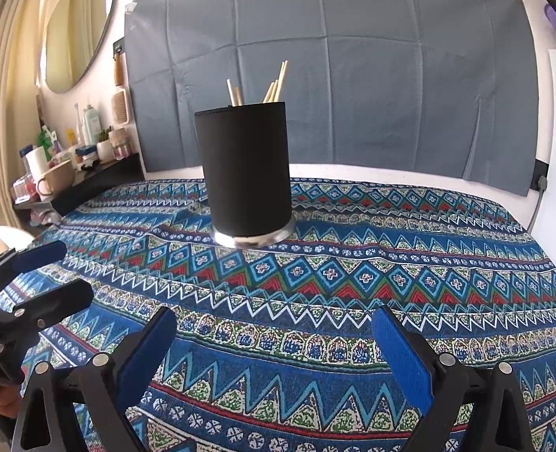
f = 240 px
the point at <304, 410> distance to camera	0.124 m.
depth reading for the point at <340, 250>	0.278 m.
more distant: the point at <184, 267> or the point at <191, 402>	The point at <184, 267>.
farthest of the point at <397, 402> and the point at <383, 55>	The point at <383, 55>.
measured depth of the point at <384, 369>	0.144 m.
